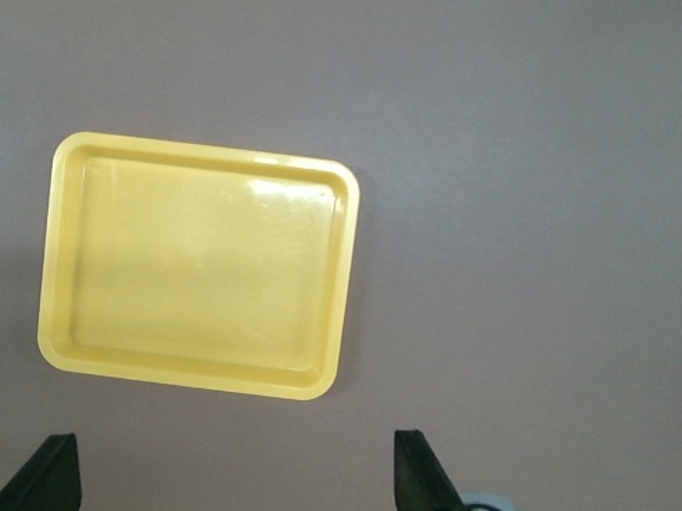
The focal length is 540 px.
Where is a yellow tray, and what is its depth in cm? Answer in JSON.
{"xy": [197, 265], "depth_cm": 60.9}
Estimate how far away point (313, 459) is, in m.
0.621
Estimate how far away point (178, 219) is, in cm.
60.5
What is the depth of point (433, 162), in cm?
59.5
